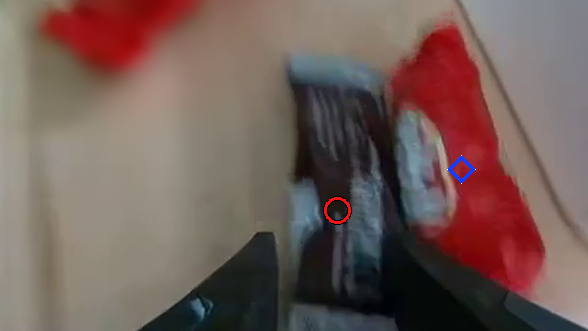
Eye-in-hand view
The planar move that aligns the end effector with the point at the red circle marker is 0.00 metres to the left and 0.01 metres up.
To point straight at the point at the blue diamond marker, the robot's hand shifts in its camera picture up.
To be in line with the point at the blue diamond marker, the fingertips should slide 0.03 metres to the right.
